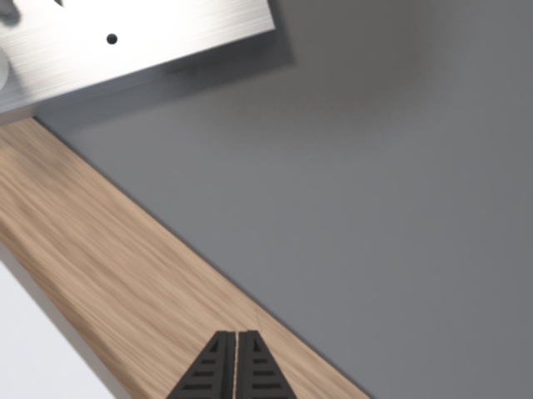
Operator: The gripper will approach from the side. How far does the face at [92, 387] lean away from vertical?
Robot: 90 degrees
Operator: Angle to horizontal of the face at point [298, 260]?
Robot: 0 degrees
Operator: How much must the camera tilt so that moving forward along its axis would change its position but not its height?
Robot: 88 degrees
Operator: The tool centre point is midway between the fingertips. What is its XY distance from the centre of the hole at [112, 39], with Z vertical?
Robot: 12 centimeters
